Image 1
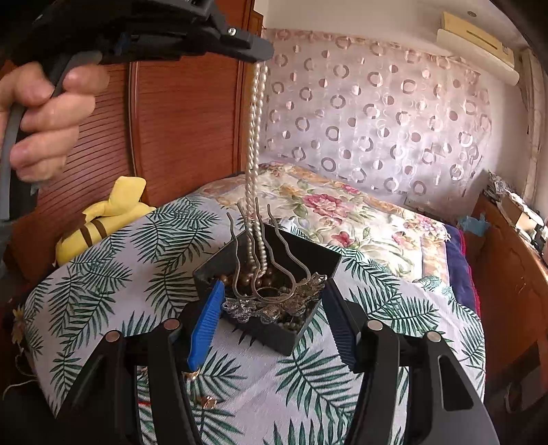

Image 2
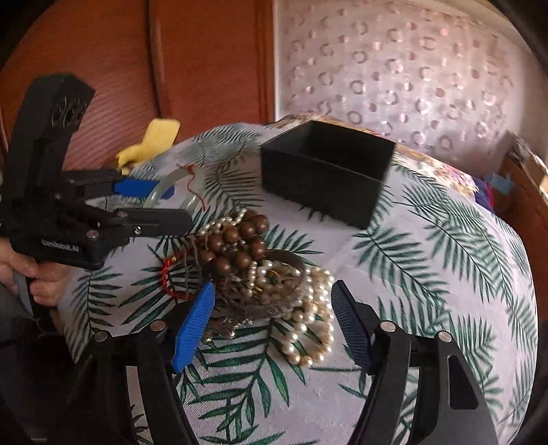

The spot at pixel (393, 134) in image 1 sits 1.554 metres from the camera.
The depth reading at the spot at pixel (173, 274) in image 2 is 0.164 metres.
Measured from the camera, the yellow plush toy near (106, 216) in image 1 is 0.502 metres away.
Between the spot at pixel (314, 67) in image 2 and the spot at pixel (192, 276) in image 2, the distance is 2.224 metres.
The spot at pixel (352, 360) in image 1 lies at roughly 0.063 metres from the camera.
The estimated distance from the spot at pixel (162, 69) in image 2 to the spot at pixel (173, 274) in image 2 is 0.886 metres.
